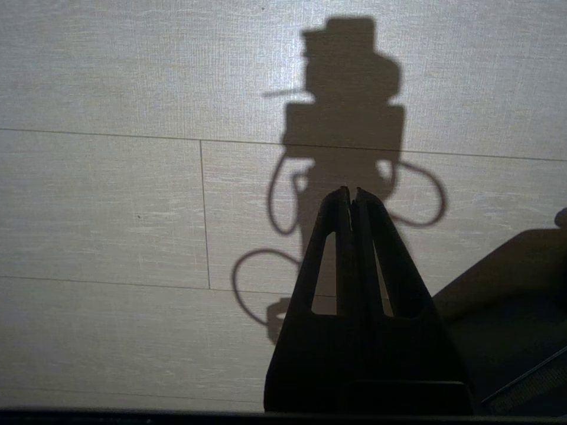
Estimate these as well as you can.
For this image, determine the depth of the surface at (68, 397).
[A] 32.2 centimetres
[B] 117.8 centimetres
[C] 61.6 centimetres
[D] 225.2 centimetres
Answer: C
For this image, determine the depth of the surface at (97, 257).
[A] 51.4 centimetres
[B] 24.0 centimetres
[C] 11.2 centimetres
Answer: A
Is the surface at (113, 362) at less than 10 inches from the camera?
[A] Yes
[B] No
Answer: B
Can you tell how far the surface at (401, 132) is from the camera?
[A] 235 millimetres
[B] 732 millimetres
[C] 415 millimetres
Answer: C
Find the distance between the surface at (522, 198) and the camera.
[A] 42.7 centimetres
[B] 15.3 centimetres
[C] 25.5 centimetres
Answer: A
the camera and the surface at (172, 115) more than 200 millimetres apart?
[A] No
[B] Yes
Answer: B
